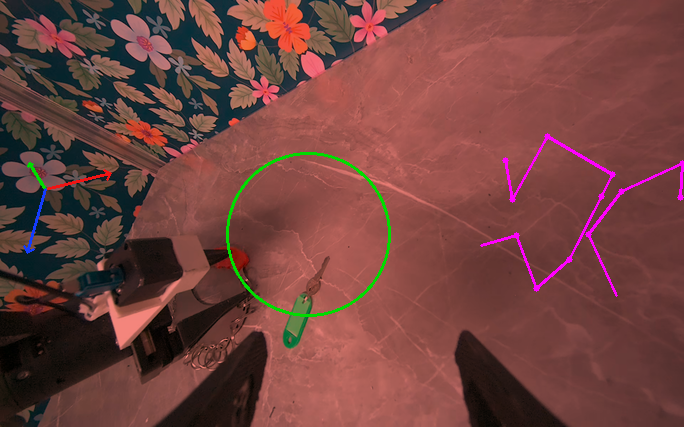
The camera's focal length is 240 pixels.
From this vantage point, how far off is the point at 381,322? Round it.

20 cm

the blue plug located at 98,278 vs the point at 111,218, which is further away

the point at 111,218

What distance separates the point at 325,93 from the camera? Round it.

39 cm

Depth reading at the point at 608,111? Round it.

18 cm

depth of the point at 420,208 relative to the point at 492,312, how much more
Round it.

6 cm

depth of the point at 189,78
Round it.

49 cm

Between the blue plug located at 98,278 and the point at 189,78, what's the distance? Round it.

47 cm

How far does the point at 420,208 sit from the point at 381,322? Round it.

10 cm

